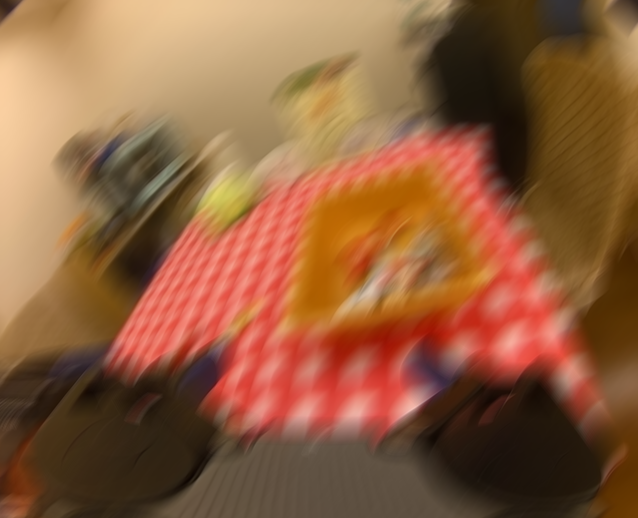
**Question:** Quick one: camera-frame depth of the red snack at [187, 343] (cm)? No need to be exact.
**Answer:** 45 centimeters.

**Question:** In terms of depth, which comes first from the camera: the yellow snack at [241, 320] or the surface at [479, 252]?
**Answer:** The surface at [479, 252].

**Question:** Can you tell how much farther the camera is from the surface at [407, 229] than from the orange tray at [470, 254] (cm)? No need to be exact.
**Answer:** 16 centimeters.

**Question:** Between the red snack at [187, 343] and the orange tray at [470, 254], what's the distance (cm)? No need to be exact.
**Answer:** 43 centimeters.

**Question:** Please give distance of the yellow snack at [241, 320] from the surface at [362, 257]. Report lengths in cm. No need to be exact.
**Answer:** 20 centimeters.

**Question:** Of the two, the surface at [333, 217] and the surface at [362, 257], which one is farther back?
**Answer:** The surface at [333, 217].

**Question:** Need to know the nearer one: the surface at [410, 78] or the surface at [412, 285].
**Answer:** The surface at [412, 285].

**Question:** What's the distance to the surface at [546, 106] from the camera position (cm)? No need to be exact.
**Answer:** 56 centimeters.

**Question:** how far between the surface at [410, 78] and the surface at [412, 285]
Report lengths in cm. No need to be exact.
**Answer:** 120 centimeters.

